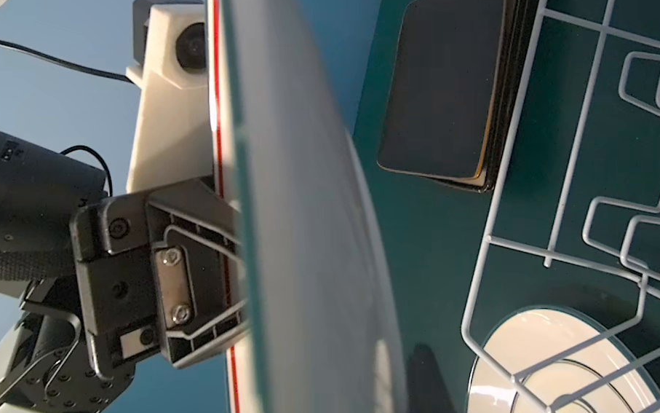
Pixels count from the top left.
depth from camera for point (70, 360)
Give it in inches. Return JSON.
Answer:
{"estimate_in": 12.4}
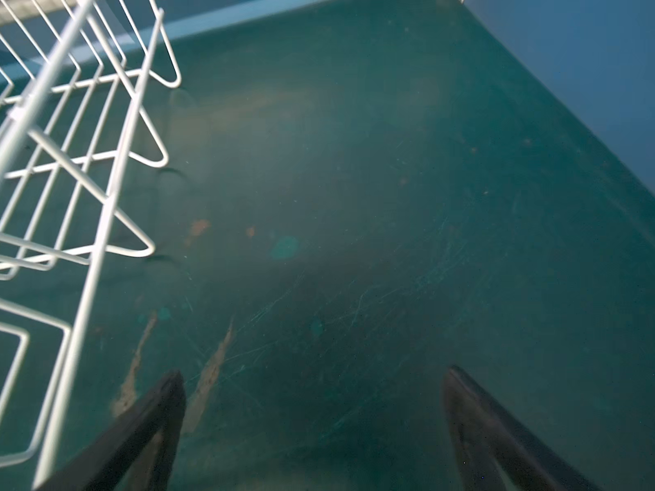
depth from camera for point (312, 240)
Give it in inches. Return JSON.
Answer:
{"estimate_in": 7.5}
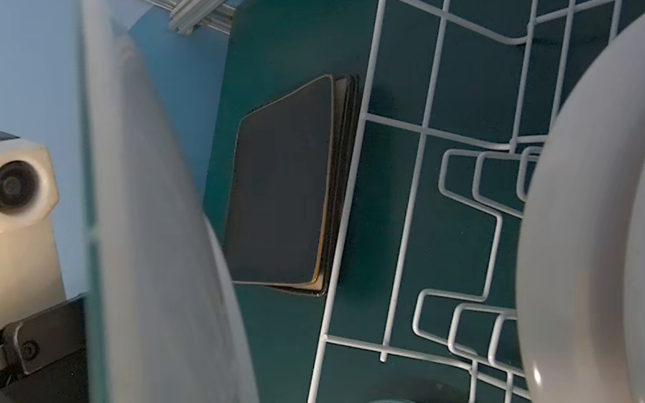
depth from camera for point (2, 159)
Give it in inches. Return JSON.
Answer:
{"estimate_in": 6.9}
